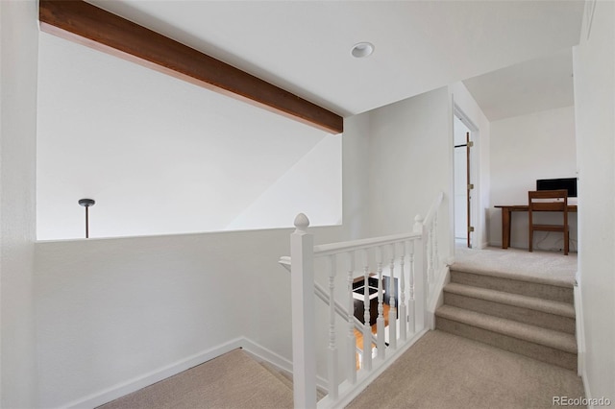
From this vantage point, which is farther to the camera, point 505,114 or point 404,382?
point 505,114

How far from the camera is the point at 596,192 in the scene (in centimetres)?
108

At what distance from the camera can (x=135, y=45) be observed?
4.91 ft

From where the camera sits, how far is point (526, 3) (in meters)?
1.38

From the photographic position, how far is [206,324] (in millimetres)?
1915

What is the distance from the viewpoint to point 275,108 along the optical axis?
2230 millimetres

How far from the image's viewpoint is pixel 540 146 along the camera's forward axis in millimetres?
4035

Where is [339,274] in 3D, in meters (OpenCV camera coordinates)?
(0.39, 0.85, 3.11)

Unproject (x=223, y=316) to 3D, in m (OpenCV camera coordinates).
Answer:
(-0.66, 0.88, 2.01)

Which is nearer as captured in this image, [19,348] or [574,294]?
[19,348]

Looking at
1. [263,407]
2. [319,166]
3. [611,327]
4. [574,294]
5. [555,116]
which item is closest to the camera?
[611,327]

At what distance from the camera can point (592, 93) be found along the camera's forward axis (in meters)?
1.14

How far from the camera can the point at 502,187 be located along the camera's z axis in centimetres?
436

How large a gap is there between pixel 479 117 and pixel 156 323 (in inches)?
189

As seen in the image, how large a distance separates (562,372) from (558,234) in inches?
118

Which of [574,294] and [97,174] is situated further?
[97,174]

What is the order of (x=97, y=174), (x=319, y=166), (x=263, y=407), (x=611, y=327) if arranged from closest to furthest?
(x=611, y=327), (x=263, y=407), (x=97, y=174), (x=319, y=166)

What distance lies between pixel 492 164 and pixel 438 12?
3912 mm

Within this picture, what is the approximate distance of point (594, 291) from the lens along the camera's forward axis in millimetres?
1160

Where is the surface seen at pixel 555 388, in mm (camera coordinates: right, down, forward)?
(1445, 1070, 1487)

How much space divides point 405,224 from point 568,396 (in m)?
2.12

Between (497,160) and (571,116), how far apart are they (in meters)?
1.05

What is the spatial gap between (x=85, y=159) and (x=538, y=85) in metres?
5.04
